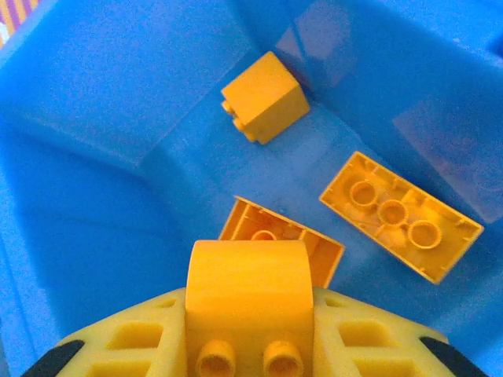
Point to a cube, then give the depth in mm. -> (265, 96), 174 mm
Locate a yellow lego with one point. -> (247, 283)
